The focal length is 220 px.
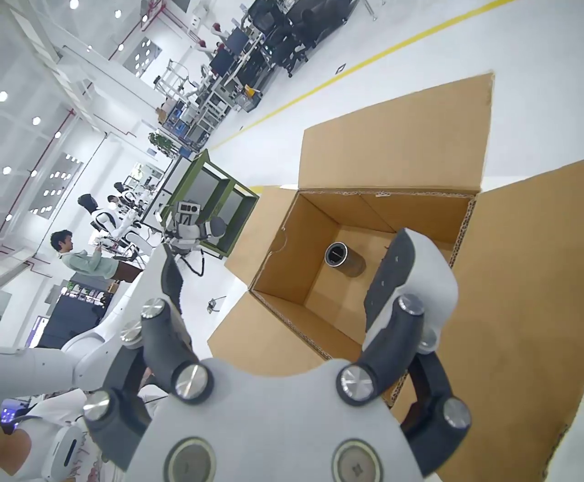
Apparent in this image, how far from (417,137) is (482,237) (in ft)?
0.464

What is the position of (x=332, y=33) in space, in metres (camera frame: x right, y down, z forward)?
(0.670, -2.686, 2.764)

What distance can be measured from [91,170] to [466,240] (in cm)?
753.9

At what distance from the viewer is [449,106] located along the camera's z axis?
22.2 centimetres

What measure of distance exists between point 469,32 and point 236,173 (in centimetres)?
283.6

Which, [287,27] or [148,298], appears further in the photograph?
[287,27]

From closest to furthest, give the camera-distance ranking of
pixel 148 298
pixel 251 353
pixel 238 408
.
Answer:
pixel 238 408, pixel 148 298, pixel 251 353

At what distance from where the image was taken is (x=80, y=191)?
5.349 m

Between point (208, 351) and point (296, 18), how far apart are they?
4065 millimetres

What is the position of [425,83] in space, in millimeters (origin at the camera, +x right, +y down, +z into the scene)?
(915, -952, 1303)

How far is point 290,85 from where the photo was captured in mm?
3126

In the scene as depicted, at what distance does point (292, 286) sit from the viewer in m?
0.487

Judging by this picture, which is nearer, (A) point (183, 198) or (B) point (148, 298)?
(B) point (148, 298)

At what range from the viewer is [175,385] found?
2.18 inches

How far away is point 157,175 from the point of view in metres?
5.677

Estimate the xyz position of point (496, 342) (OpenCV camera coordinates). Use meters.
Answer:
(0.142, 0.073, 0.130)

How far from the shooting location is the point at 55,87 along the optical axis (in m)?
4.625

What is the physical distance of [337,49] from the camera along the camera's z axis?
2483 millimetres

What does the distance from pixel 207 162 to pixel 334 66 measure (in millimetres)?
1876

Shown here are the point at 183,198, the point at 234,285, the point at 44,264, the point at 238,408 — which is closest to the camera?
the point at 238,408

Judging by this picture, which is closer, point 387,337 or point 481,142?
point 387,337

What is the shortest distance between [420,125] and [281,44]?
3.909 meters

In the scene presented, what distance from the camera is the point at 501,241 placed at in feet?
0.521
